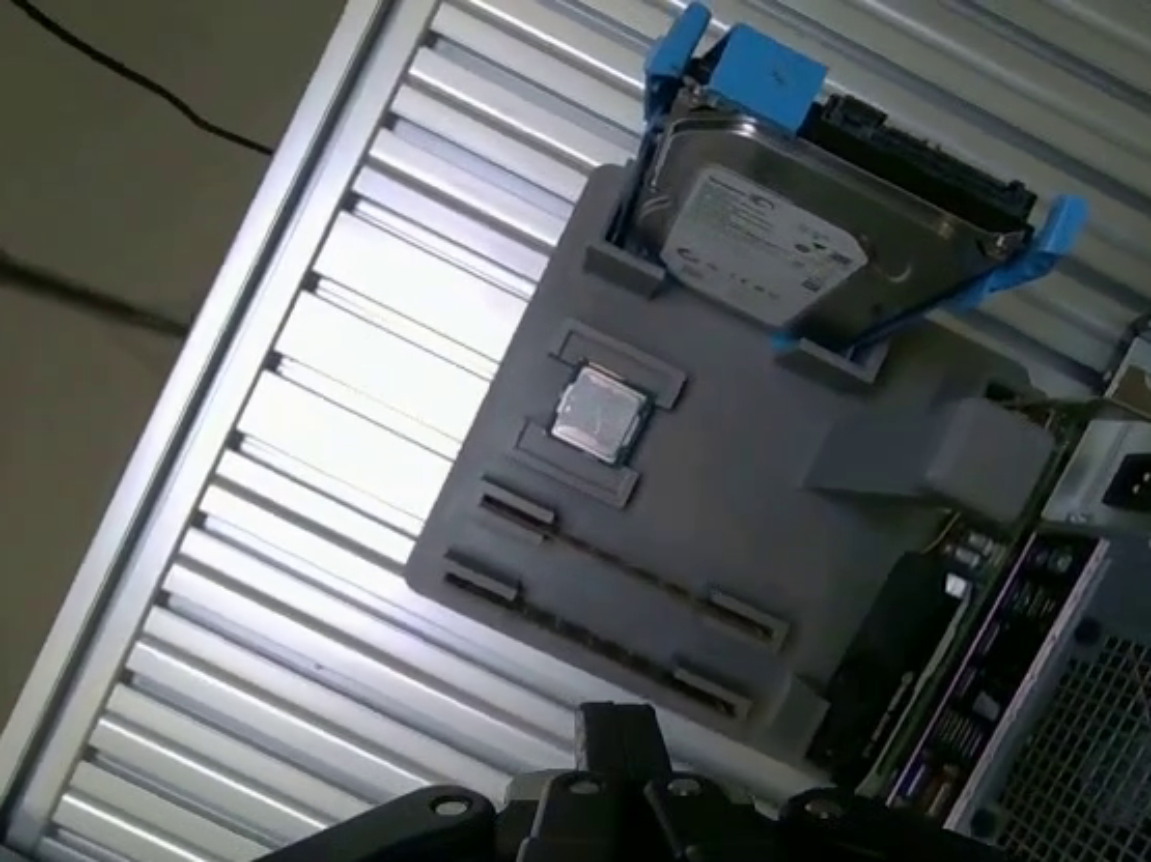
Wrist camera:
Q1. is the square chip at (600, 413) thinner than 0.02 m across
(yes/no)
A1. No.

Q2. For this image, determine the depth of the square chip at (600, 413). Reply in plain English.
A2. In this image, the depth of the square chip at (600, 413) is roughly 13.6 in.

